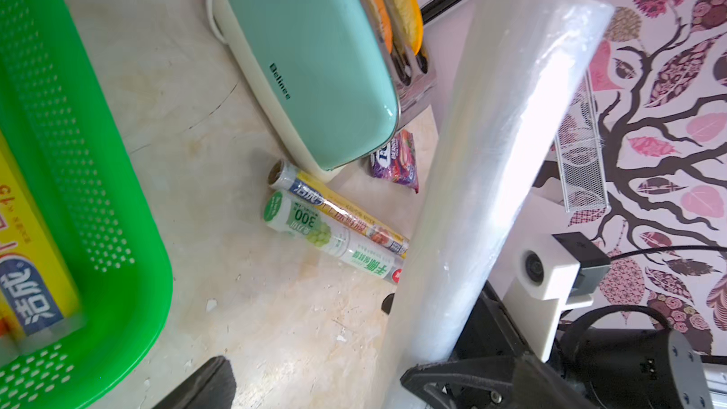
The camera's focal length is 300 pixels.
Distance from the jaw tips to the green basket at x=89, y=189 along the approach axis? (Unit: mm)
About 146 mm, forward only.
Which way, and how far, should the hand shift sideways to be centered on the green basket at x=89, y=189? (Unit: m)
Around 0.212 m to the left.
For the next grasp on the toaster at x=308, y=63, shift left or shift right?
Left!
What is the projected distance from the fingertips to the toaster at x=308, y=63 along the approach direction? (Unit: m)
It's 0.325 m.
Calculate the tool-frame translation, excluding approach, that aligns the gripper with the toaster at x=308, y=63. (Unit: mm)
It's 72 mm to the left and 67 mm up.
